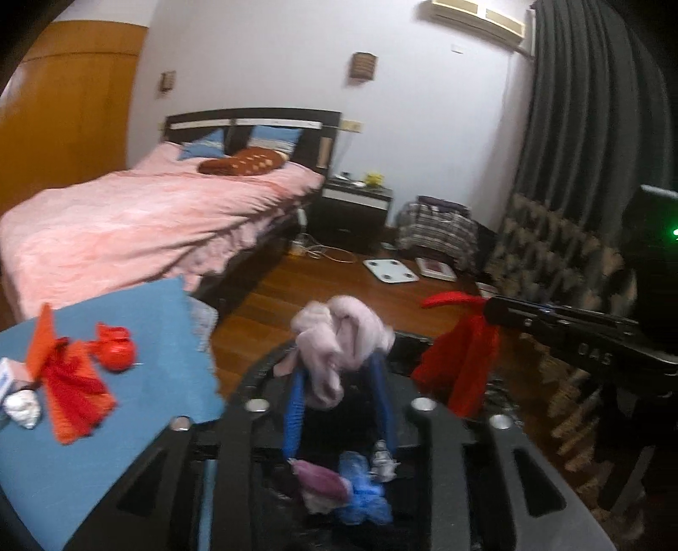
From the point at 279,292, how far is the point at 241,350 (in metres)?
0.44

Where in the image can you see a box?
[6,375]

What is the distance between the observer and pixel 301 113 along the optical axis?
5.719 ft

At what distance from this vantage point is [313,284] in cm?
143.3

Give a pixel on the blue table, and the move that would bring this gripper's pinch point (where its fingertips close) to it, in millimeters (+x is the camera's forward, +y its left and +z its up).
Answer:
(140, 382), offset (101, 239, -78)

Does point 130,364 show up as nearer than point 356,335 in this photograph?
No

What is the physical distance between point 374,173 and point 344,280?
95.4cm

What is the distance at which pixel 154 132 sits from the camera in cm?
199.0

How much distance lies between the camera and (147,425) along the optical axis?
19.2 centimetres

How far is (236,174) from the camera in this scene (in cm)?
130.2

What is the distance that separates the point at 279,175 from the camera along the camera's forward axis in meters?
1.48

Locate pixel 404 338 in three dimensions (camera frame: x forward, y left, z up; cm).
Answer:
(36.9, -9.6, -7.3)

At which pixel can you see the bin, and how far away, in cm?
[504, 407], 25.4 cm

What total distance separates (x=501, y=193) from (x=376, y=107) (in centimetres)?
123.7

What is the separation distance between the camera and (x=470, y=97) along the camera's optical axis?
4.763 feet

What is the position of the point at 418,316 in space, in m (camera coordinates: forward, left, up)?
(1.326, -0.419, -0.148)

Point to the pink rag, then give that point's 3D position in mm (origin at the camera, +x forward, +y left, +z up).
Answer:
(339,339), at (111, 0, -22)

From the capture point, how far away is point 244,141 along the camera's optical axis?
1.85 meters

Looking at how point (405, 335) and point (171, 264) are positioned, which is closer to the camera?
point (405, 335)

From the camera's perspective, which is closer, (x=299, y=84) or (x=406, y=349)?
(x=406, y=349)

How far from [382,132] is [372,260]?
3.389ft
